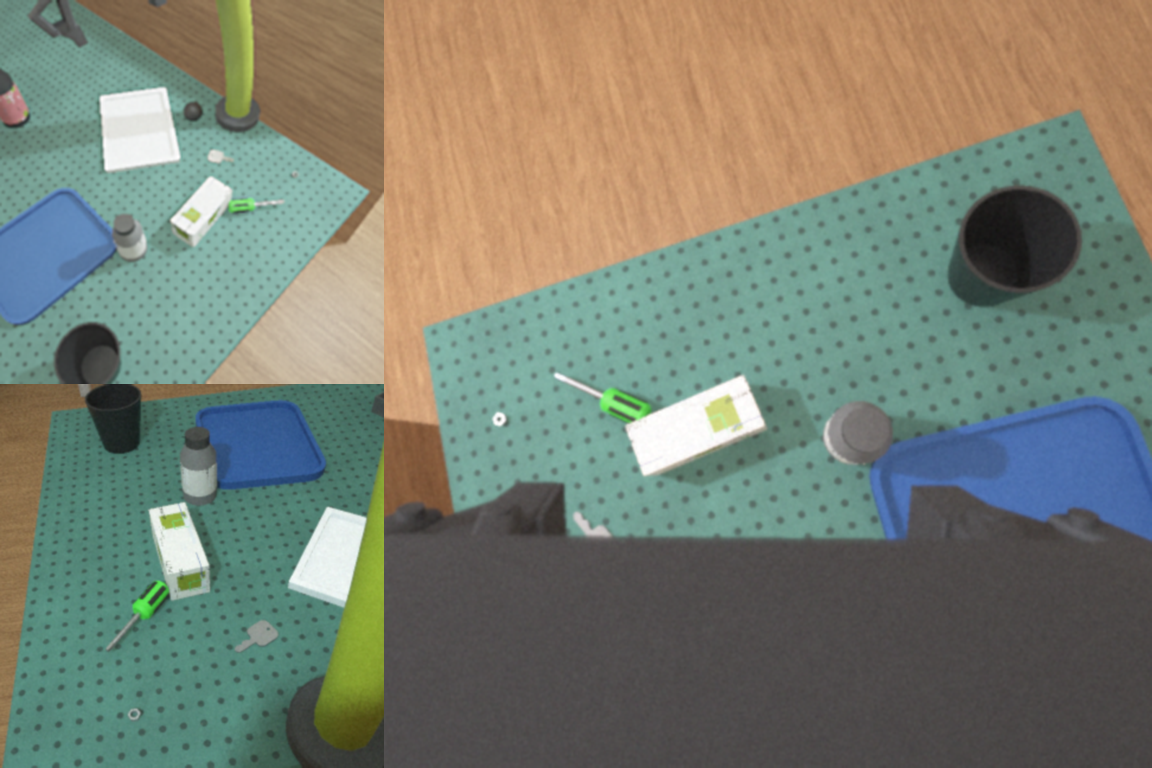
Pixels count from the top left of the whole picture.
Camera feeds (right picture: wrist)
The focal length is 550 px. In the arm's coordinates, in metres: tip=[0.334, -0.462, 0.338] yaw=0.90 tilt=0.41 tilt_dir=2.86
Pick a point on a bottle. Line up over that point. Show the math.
Bottle: pixel (859, 432)
Where the gripper would land: (776, 485)
Error right in the image ≈ 0.057 m
Error up in the image ≈ 0.039 m
Image right, in the arm's axes = (cos(yaw), sin(yaw)) = (cos(0.90), sin(0.90)) = (0.622, 0.783)
Image up, in the arm's axes = (-sin(yaw), cos(yaw)) = (-0.783, 0.622)
Move = error right · image right + error up · image up = 0.057 · (0.622, 0.783) + 0.039 · (-0.783, 0.622) = (0.005, 0.069) m
New position = tip + move = (0.334, -0.462) + (0.005, 0.069) = (0.339, -0.393) m
Distance to move = √(0.005² + 0.069²) = 0.069 m
Lined up before the move (within 0.02 m)? 0.069 ≥ 0.02, so no
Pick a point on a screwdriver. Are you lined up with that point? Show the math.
Screwdriver: pixel (614, 401)
Where the gripper would land: (776, 485)
Error right in the image ≈ -0.137 m
Error up in the image ≈ 0.070 m
Image right, in the arm's axes = (cos(yaw), sin(yaw)) = (cos(0.90), sin(0.90)) = (0.622, 0.783)
Image up, in the arm's axes = (-sin(yaw), cos(yaw)) = (-0.783, 0.622)
Move = error right · image right + error up · image up = -0.137 · (0.622, 0.783) + 0.070 · (-0.783, 0.622) = (-0.140, -0.064) m
New position = tip + move = (0.334, -0.462) + (-0.140, -0.064) = (0.194, -0.526) m
Distance to move = √((-0.140)² + (-0.064)²) = 0.154 m
Lined up (within 0.02 m)? 0.154 ≥ 0.02, so no
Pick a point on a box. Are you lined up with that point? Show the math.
Box: pixel (696, 428)
Where the gripper would land: (776, 485)
Error right in the image ≈ -0.062 m
Error up in the image ≈ 0.046 m
Image right, in the arm's axes = (cos(yaw), sin(yaw)) = (cos(0.90), sin(0.90)) = (0.622, 0.783)
Image up, in the arm's axes = (-sin(yaw), cos(yaw)) = (-0.783, 0.622)
Move = error right · image right + error up · image up = -0.062 · (0.622, 0.783) + 0.046 · (-0.783, 0.622) = (-0.075, -0.020) m
New position = tip + move = (0.334, -0.462) + (-0.075, -0.020) = (0.259, -0.482) m
Distance to move = √((-0.075)² + (-0.020)²) = 0.078 m
Lined up (within 0.02 m)? 0.078 ≥ 0.02, so no
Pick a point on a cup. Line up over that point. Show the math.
Cup: pixel (1014, 245)
Where the gripper would land: (776, 485)
Error right in the image ≈ 0.193 m
Error up in the image ≈ 0.196 m
Image right, in the arm's axes = (cos(yaw), sin(yaw)) = (cos(0.90), sin(0.90)) = (0.622, 0.783)
Image up, in the arm's axes = (-sin(yaw), cos(yaw)) = (-0.783, 0.622)
Move = error right · image right + error up · image up = 0.193 · (0.622, 0.783) + 0.196 · (-0.783, 0.622) = (-0.033, 0.273) m
New position = tip + move = (0.334, -0.462) + (-0.033, 0.273) = (0.301, -0.189) m
Distance to move = √((-0.033)² + 0.273²) = 0.275 m
Lined up before the move (within 0.02 m)? 0.275 ≥ 0.02, so no
